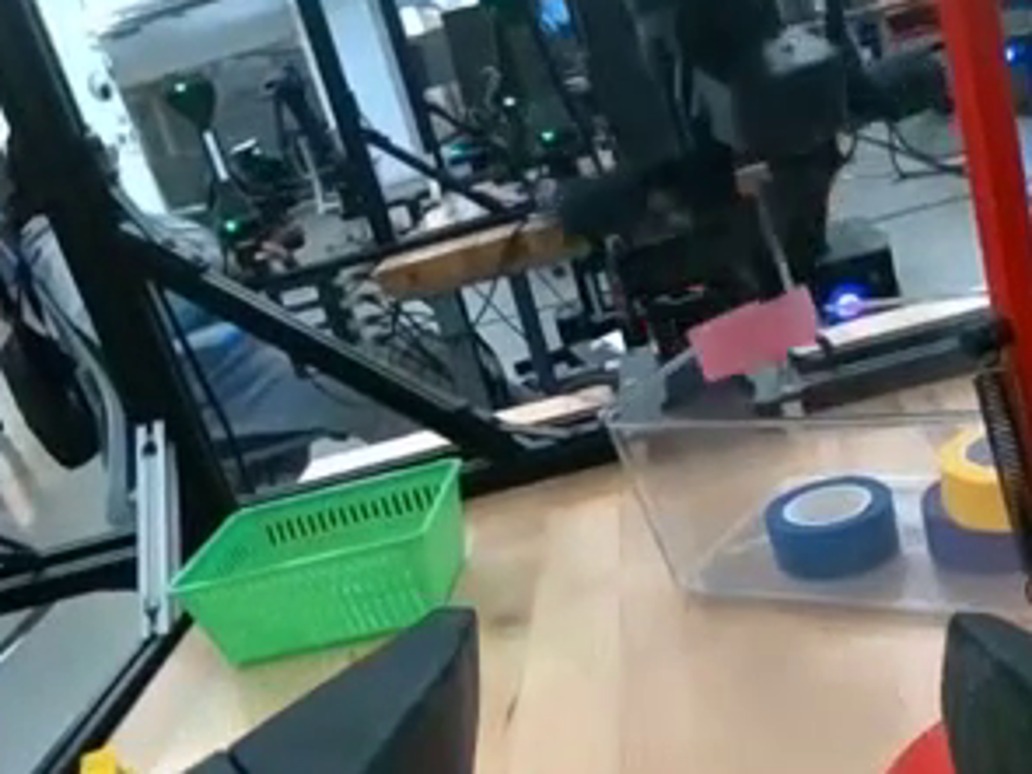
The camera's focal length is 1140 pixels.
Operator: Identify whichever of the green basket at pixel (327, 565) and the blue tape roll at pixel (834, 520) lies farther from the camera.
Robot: The green basket
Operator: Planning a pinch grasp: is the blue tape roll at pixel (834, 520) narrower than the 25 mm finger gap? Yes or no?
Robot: No
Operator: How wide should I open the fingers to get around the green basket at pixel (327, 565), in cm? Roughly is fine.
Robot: 16 cm
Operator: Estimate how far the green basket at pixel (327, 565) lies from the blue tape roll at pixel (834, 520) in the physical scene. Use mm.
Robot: 270 mm
